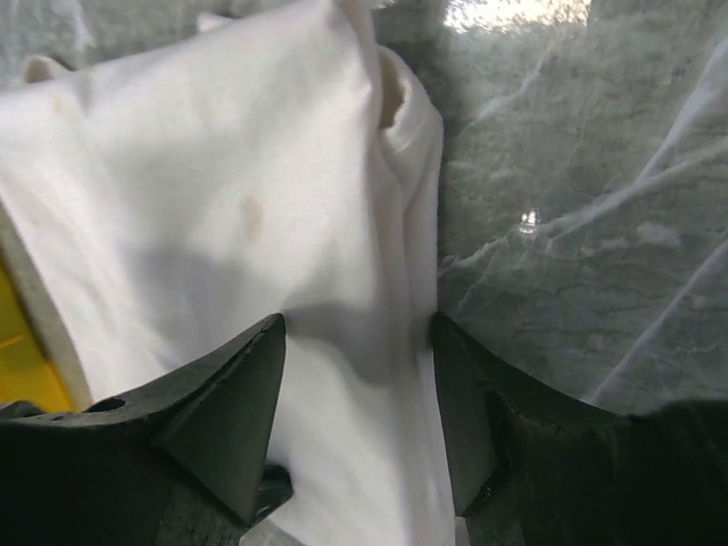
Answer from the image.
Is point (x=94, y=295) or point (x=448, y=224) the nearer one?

point (x=448, y=224)

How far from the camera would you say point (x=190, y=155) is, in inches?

around 6.0 inches

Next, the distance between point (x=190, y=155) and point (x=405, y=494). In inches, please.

around 5.7 inches

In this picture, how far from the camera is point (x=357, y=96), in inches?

around 4.4 inches

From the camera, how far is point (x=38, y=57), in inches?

around 8.8 inches

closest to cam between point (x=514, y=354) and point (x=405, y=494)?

point (x=514, y=354)

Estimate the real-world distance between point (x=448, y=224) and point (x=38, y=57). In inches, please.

around 9.2 inches

